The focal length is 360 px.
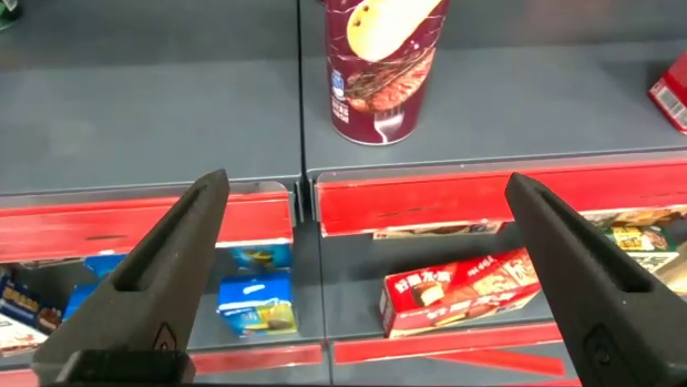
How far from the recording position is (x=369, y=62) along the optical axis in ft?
0.649

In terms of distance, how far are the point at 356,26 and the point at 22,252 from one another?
25.5cm

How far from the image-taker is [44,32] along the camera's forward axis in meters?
0.344

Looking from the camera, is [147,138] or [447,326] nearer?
[147,138]

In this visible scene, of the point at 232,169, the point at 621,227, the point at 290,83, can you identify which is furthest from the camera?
the point at 621,227

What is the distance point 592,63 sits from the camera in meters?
0.295

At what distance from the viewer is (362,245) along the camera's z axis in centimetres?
61.7

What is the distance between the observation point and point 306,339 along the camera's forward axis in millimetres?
532

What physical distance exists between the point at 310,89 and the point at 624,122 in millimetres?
232

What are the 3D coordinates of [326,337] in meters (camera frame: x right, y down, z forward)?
(-0.025, 0.213, 0.533)

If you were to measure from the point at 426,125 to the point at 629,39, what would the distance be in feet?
0.729

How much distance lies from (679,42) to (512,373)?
0.719m

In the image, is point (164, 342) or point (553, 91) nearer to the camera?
point (164, 342)

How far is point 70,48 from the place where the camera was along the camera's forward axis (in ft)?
1.088

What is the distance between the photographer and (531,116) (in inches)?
10.24

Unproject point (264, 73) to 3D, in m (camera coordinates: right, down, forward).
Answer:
(-0.069, -0.104, 0.314)

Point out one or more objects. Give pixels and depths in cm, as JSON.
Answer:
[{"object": "maroon can", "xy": [378, 71], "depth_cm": 20.2}]

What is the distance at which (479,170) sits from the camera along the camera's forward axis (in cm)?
23.4
